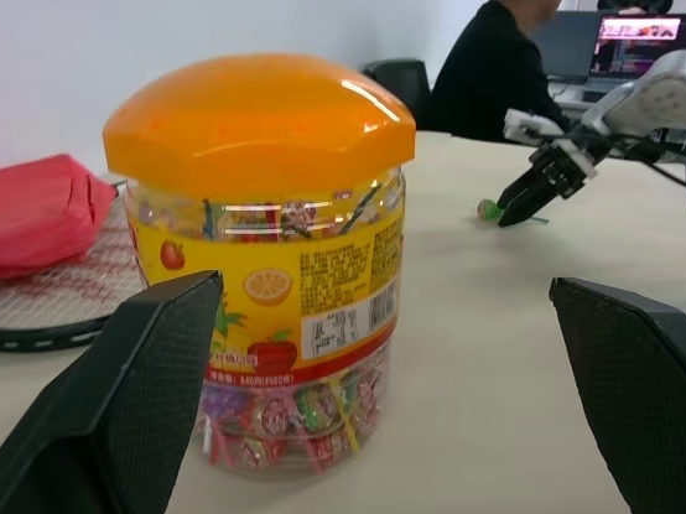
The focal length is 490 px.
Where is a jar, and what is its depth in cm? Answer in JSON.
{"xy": [261, 161], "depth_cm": 16.9}
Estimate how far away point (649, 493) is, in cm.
7.0
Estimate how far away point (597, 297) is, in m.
0.086
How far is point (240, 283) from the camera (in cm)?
19.1
